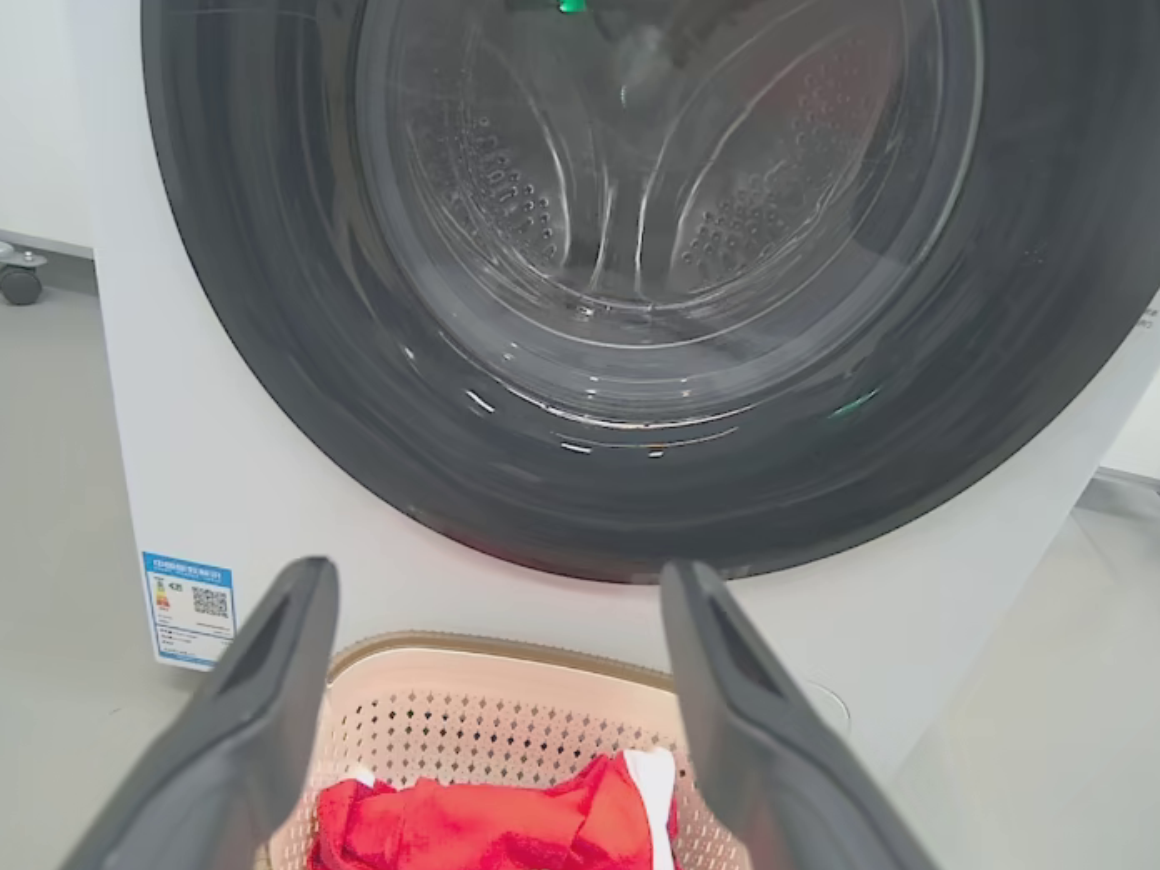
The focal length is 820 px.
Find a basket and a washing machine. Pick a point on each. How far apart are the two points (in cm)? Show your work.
Basket: pixel (457, 709), depth ≈ 52.7 cm
Washing machine: pixel (650, 179), depth ≈ 42.8 cm
Difference in the image plane ≈ 32.2 cm
Depth difference = 52.7 - 42.8 = 9.9 cm
Distance = sqrt(difference in the image plane^2 + depth difference^2) = sqrt(32.2^2 + 9.9^2) = 33.7 cm
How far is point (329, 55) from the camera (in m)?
0.38
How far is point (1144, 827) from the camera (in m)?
0.63
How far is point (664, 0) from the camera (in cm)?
38.3
